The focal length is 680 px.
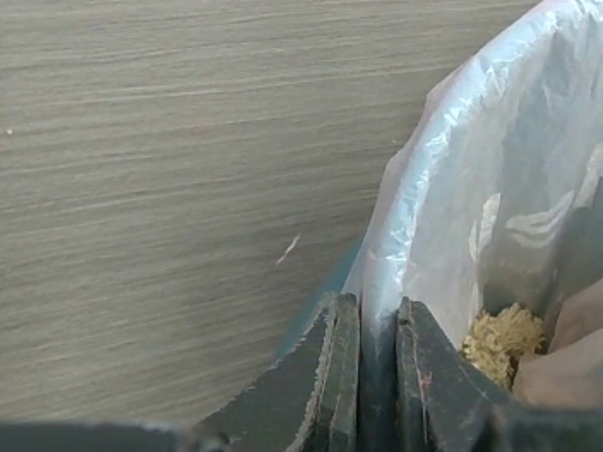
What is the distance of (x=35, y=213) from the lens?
398 mm

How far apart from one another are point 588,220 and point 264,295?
7.90 inches

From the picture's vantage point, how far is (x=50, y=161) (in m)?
0.410

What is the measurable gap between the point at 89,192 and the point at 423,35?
26.7cm

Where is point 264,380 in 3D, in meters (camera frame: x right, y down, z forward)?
(-0.005, 0.022, 0.095)

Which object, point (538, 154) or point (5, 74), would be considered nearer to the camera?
point (538, 154)

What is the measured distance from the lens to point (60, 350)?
1.240ft

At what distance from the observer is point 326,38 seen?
0.484 metres

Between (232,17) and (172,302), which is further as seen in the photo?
(232,17)

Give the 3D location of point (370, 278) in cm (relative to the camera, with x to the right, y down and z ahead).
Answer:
(1.4, 1.0, 13.3)

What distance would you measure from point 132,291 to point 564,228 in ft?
0.787

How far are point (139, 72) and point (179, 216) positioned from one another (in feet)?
0.323

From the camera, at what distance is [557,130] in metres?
0.236

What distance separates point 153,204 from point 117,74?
8.8 cm

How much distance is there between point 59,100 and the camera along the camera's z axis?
423 millimetres

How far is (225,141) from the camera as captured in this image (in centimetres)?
43.9

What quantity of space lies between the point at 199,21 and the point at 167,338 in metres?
0.213

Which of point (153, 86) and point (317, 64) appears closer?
point (153, 86)

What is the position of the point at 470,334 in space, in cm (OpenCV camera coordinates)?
(9.3, 6.0, 36.3)

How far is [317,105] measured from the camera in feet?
1.524

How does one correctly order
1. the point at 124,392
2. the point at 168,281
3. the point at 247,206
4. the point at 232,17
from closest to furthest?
the point at 124,392 < the point at 168,281 < the point at 247,206 < the point at 232,17

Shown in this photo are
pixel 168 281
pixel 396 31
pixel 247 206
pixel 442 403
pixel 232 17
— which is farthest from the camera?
pixel 396 31

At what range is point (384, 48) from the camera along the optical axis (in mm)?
493
